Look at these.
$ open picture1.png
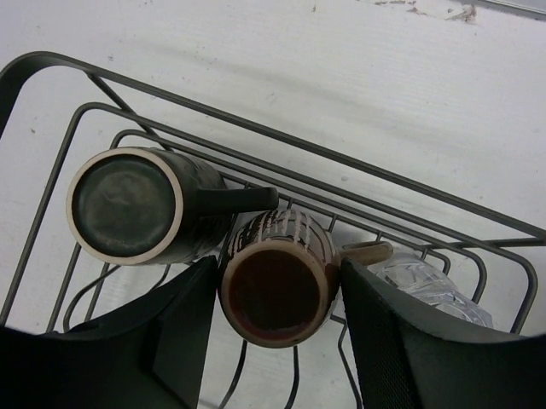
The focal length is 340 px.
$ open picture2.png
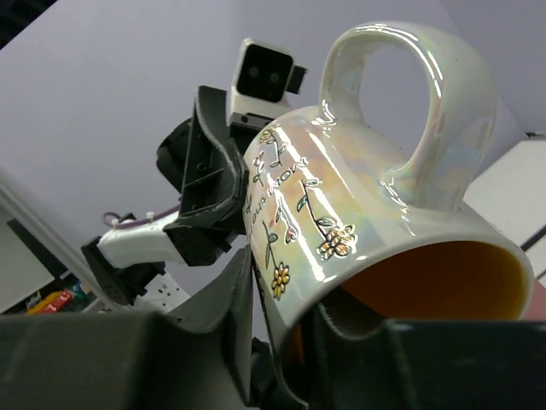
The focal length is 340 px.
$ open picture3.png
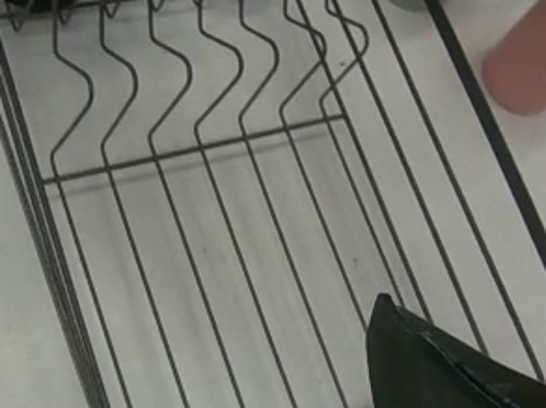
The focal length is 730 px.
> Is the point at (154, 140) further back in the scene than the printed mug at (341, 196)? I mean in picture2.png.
yes
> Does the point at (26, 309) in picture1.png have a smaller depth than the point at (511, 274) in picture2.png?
no
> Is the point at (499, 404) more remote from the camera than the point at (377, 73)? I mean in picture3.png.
no
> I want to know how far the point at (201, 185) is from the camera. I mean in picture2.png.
approximately 21.5cm
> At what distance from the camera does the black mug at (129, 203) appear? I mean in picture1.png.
approximately 14.0cm
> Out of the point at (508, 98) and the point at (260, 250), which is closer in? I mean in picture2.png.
the point at (260, 250)
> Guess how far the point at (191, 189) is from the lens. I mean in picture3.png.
approximately 45.5cm
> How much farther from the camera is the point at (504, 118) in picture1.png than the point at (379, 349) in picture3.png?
8.9cm
